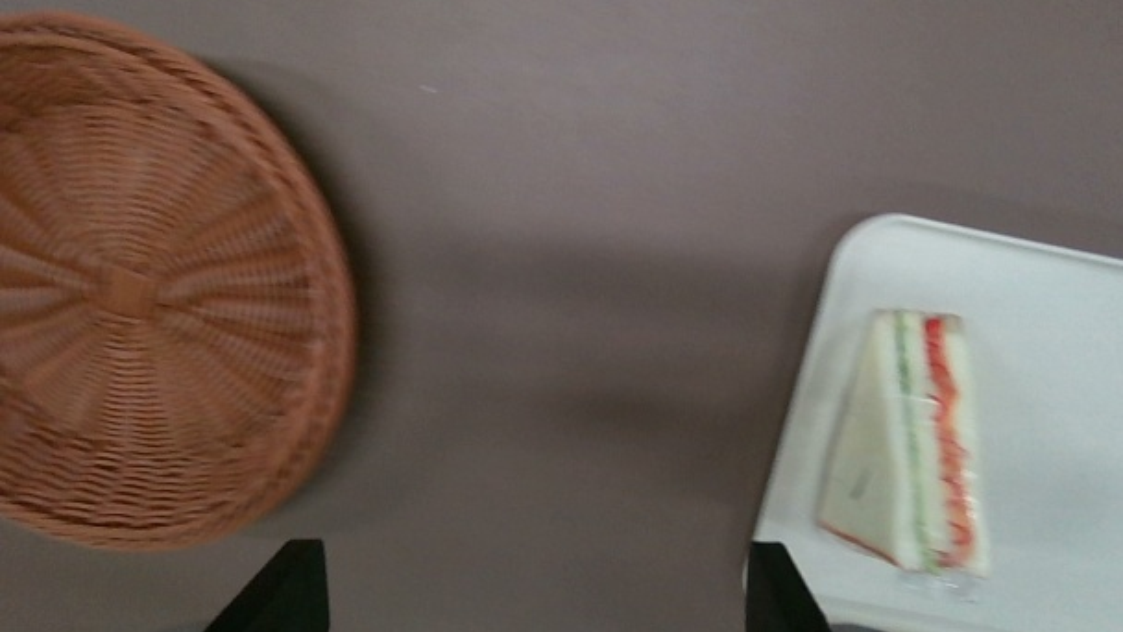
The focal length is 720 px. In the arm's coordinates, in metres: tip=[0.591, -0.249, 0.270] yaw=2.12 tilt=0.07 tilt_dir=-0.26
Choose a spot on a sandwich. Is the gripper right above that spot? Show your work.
Sandwich: pixel (911, 446)
Spot straight below the gripper: (597, 313)
Gap right in the picture ≈ 0.165 m
Gap up in the picture ≈ -0.058 m
Picture right, in the arm's axes = (cos(yaw), sin(yaw)) = (cos(2.12), sin(2.12)) = (-0.522, 0.853)
Picture up, in the arm's axes = (-sin(yaw), cos(yaw)) = (-0.853, -0.522)
Move = gap right * picture right + gap up * picture up = 0.165 * (-0.522, 0.853) + (-0.058) * (-0.853, -0.522) = (-0.037, 0.171) m
New position = tip + move = (0.591, -0.249) + (-0.037, 0.171) = (0.554, -0.078) m
Distance to move = sqrt((-0.037)^2 + 0.171^2) = 0.175 m
Lined up (within 0.02 m)? 0.175 >= 0.02, so no
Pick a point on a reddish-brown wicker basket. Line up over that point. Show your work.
Reddish-brown wicker basket: pixel (130, 276)
Spot straight below the gripper: (597, 313)
Gap right in the picture ≈ -0.278 m
Gap up in the picture ≈ 0.024 m
Picture right, in the arm's axes = (cos(yaw), sin(yaw)) = (cos(2.12), sin(2.12)) = (-0.522, 0.853)
Picture up, in the arm's axes = (-sin(yaw), cos(yaw)) = (-0.853, -0.522)
Move = gap right * picture right + gap up * picture up = -0.278 * (-0.522, 0.853) + 0.024 * (-0.853, -0.522) = (0.125, -0.250) m
New position = tip + move = (0.591, -0.249) + (0.125, -0.250) = (0.716, -0.499) m
Distance to move = sqrt(0.125^2 + (-0.250)^2) = 0.280 m
Lined up to begin with (within 0.02 m)? 0.280 >= 0.02, so no
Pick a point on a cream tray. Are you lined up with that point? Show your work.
Cream tray: pixel (1088, 405)
Spot straight below the gripper: (597, 313)
Gap right in the picture ≈ 0.290 m
Gap up in the picture ≈ -0.055 m
Picture right, in the arm's axes = (cos(yaw), sin(yaw)) = (cos(2.12), sin(2.12)) = (-0.522, 0.853)
Picture up, in the arm's axes = (-sin(yaw), cos(yaw)) = (-0.853, -0.522)
Move = gap right * picture right + gap up * picture up = 0.290 * (-0.522, 0.853) + (-0.055) * (-0.853, -0.522) = (-0.104, 0.276) m
New position = tip + move = (0.591, -0.249) + (-0.104, 0.276) = (0.487, 0.027) m
Distance to move = sqrt((-0.104)^2 + 0.276^2) = 0.295 m
Lined up (within 0.02 m)? 0.295 >= 0.02, so no
